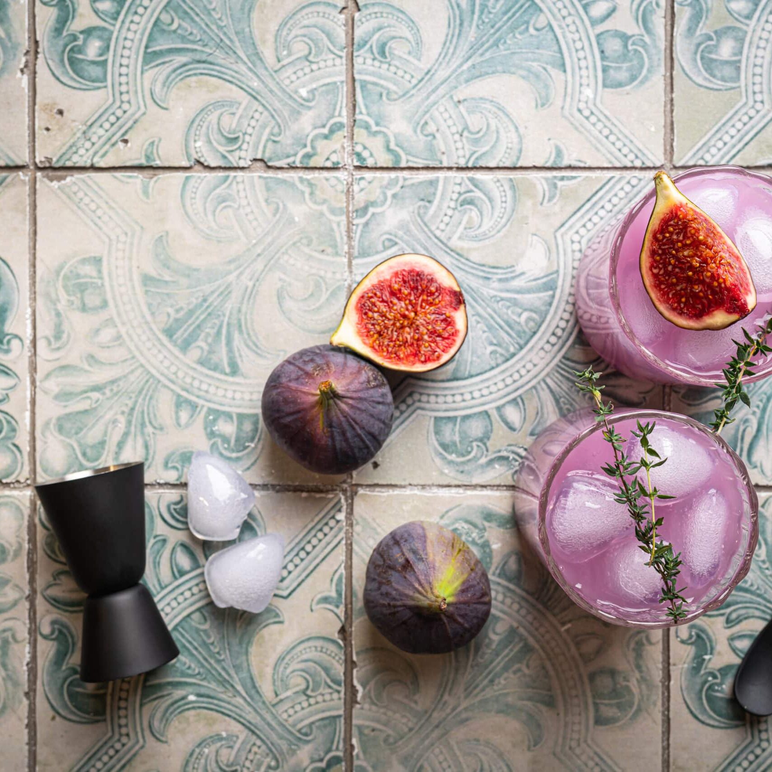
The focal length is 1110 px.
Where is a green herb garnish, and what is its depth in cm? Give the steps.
Location: (638, 493)
Edges: (590, 368), (682, 616)
Size in pixels = √((682 - 590)² + (616 - 368)²) = 265 px
Real size ≈ 10.0 cm
Depth = focal length · real size / size in pixels = 1110 · 10.0 / 265 = 41.9 cm
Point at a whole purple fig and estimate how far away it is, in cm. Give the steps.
Location: (327, 408)
Edges: (270, 374), (383, 442)
Size in pixels = √((383 - 270)² + (442 - 374)²) = 132 px
Real size ≈ 5.5 cm
Depth = focal length · real size / size in pixels = 1110 · 5.5 / 132 = 46.2 cm
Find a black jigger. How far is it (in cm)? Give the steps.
Location: (109, 570)
Edges: (89, 471), (130, 675)
Size in pixels = √((130 - 89)² + (675 - 471)²) = 208 px
Real size ≈ 8.9 cm
Depth = focal length · real size / size in pixels = 1110 · 8.9 / 208 = 47.5 cm
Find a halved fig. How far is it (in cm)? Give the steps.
Location: (692, 264)
Edges: (654, 177), (723, 327)
Size in pixels = √((723 - 654)² + (327 - 177)²) = 165 px
Real size ≈ 6.4 cm
Depth = focal length · real size / size in pixels = 1110 · 6.4 / 165 = 43.1 cm
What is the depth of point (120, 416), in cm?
50.6
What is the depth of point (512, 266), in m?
0.50
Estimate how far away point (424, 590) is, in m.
0.45
